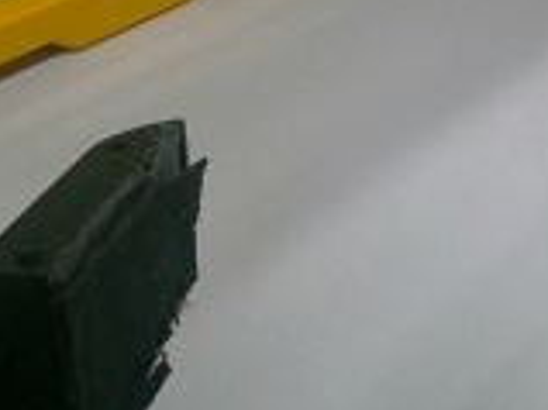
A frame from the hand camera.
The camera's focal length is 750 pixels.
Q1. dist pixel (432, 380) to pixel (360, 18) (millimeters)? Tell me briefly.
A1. From pixel (432, 380) to pixel (360, 18) it is 150 mm.

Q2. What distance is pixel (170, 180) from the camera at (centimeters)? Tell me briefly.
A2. The z-distance from the camera to pixel (170, 180) is 8.8 cm.

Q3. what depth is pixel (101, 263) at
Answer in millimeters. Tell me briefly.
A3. From the viewpoint of this photo, pixel (101, 263) is 73 mm away.

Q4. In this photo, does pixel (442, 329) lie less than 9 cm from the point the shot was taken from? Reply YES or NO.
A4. NO

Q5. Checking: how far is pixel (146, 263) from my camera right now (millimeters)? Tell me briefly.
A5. From the lens, pixel (146, 263) is about 82 mm away.

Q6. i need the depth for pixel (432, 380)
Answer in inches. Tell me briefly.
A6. The camera sees pixel (432, 380) at a depth of 7.7 in.

